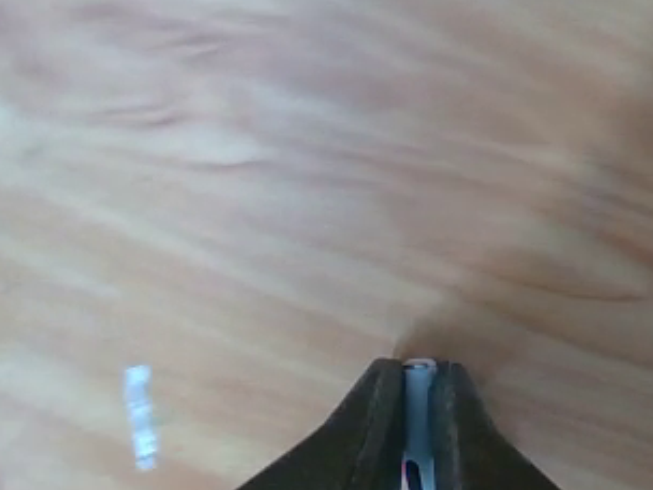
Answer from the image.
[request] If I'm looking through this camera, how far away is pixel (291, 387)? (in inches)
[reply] 6.4 in
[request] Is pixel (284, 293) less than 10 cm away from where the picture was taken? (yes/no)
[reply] no
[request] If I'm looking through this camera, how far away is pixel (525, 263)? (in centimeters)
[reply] 13.5 cm
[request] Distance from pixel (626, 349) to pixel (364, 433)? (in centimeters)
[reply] 5.3 cm
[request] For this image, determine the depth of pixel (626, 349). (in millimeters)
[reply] 135 mm
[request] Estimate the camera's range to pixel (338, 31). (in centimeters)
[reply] 13.1 cm
